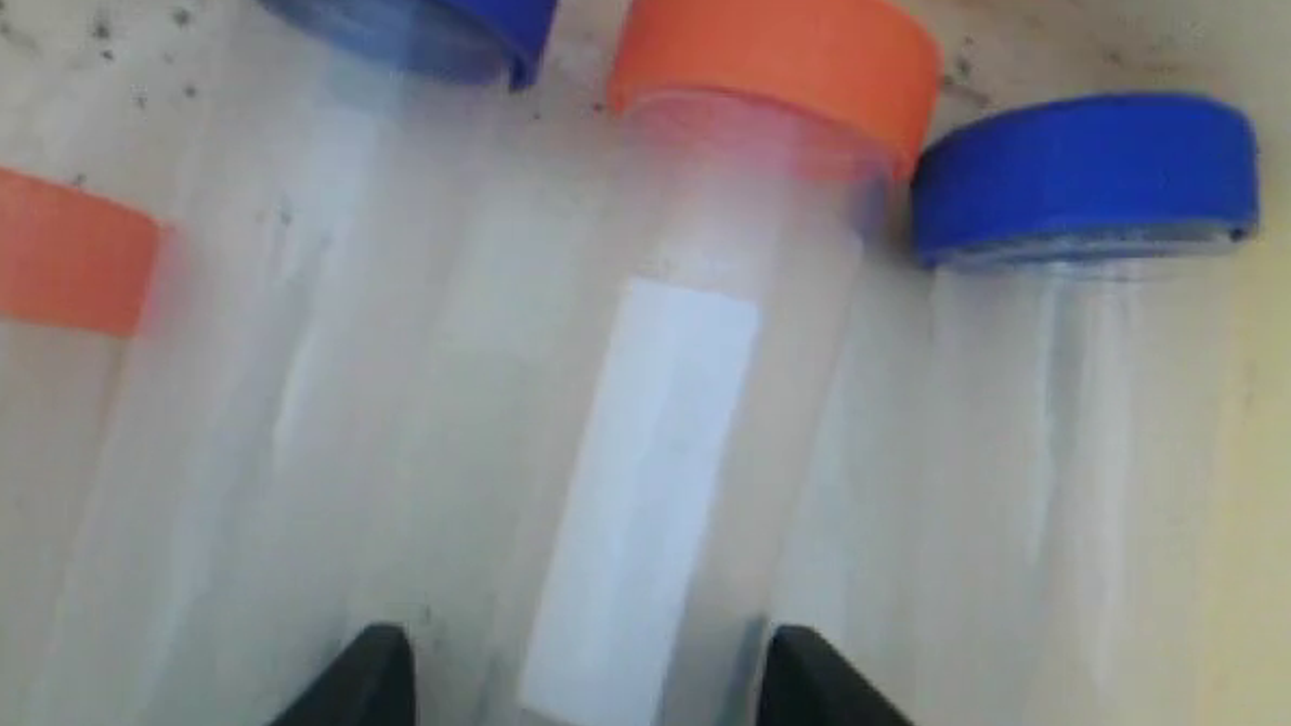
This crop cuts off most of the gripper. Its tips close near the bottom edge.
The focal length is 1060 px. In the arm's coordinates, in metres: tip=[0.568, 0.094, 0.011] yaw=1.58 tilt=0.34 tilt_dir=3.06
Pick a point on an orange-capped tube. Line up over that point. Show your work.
Orange-capped tube: at (739, 139)
Where the gripper would land: (589, 712)
Offset right in the image ~ 0.015 m
Offset up in the image ~ 0.063 m
Image right, in the arm's axes = (cos(yaw), sin(yaw)) = (cos(1.58), sin(1.58)) = (-0.009, 1.000)
Image up, in the arm's axes = (-sin(yaw), cos(yaw)) = (-1.000, -0.009)
Move = offset right * image right + offset up * image up = 0.015 * (-0.009, 1.000) + 0.063 * (-1.000, -0.009) = (-0.063, 0.014) m
Goal = tip + move = (0.568, 0.094) + (-0.063, 0.014) = (0.505, 0.108) m
Distance to move = sqrt((-0.063)**2 + 0.014**2) = 0.065 m
Lined up before the move (within 0.02 m)? 0.065 >= 0.02, so no
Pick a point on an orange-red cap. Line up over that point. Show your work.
Orange-red cap: at (783, 33)
Where the gripper would land: (589, 712)
Offset right in the image ~ 0.016 m
Offset up in the image ~ 0.070 m
Image right, in the arm's axes = (cos(yaw), sin(yaw)) = (cos(1.58), sin(1.58)) = (-0.009, 1.000)
Image up, in the arm's axes = (-sin(yaw), cos(yaw)) = (-1.000, -0.009)
Move = offset right * image right + offset up * image up = 0.016 * (-0.009, 1.000) + 0.070 * (-1.000, -0.009) = (-0.070, 0.015) m
Goal = tip + move = (0.568, 0.094) + (-0.070, 0.015) = (0.498, 0.109) m
Distance to move = sqrt((-0.070)**2 + 0.015**2) = 0.072 m
Lined up before the move (within 0.02 m)? 0.072 >= 0.02, so no
